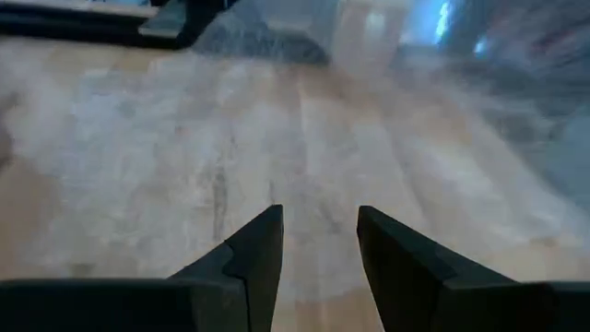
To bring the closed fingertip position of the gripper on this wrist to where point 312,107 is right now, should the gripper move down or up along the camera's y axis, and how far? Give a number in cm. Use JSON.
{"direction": "up", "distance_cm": 8.7}

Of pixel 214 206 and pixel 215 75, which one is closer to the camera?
pixel 214 206

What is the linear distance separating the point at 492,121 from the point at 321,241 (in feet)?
0.922

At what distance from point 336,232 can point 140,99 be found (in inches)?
9.42

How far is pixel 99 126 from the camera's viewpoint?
26.0cm

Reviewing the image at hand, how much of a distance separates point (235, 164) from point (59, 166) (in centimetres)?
12.9

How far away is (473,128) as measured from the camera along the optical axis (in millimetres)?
332

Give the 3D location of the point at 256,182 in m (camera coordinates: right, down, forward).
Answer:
(-0.032, 0.009, 0.234)

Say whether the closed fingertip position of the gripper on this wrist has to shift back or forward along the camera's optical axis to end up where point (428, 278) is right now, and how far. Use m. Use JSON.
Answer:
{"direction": "back", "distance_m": 0.047}

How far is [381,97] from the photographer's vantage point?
35.9 centimetres

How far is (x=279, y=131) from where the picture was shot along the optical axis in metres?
0.287

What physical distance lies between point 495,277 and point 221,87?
326 mm

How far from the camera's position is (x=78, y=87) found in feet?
0.990

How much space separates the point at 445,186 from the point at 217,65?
29.5 centimetres

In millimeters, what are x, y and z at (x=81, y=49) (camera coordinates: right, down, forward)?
(-263, -147, 360)

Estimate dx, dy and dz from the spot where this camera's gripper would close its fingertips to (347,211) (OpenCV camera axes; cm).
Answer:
(2.7, 1.2, 11.2)

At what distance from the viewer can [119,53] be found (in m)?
0.367

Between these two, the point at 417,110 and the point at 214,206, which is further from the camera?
the point at 417,110

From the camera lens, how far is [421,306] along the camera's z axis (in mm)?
65

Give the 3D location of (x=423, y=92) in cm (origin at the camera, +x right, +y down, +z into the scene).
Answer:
(16.2, -9.9, 38.2)

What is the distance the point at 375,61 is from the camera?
42.8 centimetres

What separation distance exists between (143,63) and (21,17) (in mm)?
164

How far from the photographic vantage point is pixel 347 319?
163 millimetres

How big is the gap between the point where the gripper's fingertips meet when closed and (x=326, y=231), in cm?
10.0
